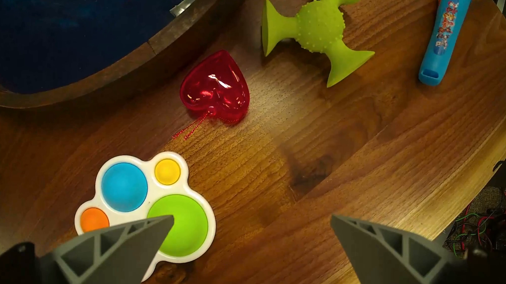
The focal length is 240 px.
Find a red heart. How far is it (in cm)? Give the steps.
Pixel: (215, 90)
Endpoints: (196, 66), (240, 120)
Apparent size = sqrt((240 - 196)^2 + (120 - 66)^2) = 70 px
True size ≈ 6.3 cm
Distance from the camera = focal length * true size / apparent size = 240 * 6.3 / 70 = 21.6 cm
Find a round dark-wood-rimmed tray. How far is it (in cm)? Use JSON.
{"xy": [186, 35], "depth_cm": 19.3}
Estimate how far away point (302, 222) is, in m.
0.237
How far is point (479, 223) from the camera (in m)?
0.976
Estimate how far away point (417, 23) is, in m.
0.243
